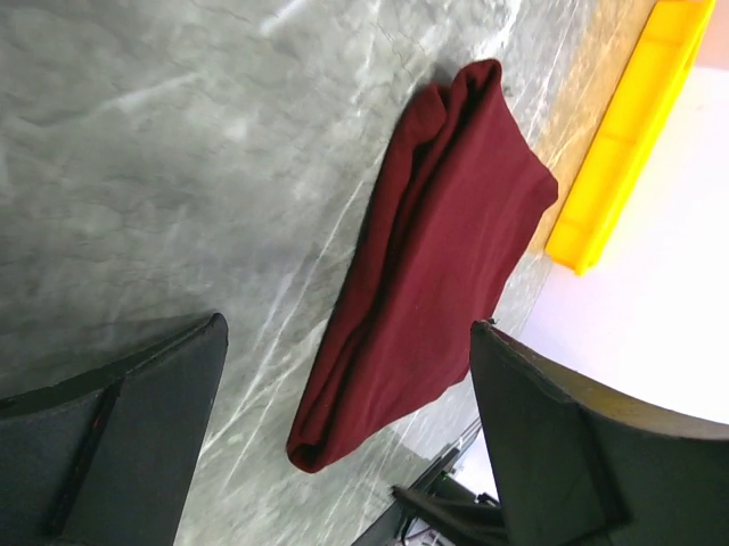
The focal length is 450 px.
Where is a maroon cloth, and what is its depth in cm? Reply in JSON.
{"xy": [395, 340], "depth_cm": 22.6}
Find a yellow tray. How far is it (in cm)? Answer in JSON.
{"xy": [662, 59], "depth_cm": 55.1}
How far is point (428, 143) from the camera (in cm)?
19.1
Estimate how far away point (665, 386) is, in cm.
75.8
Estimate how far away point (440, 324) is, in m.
0.287
